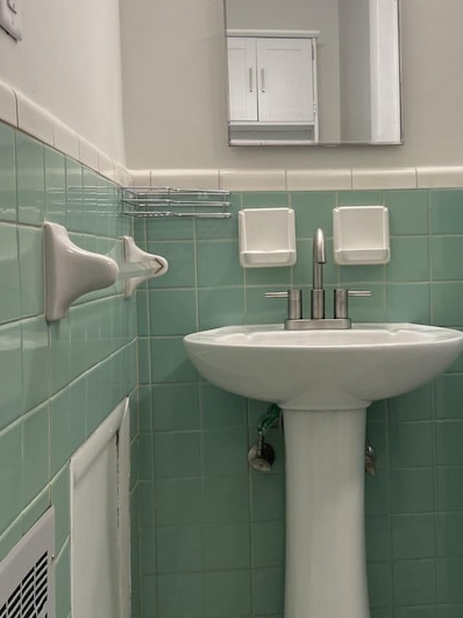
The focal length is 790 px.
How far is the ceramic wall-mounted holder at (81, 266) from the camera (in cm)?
114.6
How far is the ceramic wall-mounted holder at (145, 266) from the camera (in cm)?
159.5
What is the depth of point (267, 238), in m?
1.972
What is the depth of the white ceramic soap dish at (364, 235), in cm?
198.8
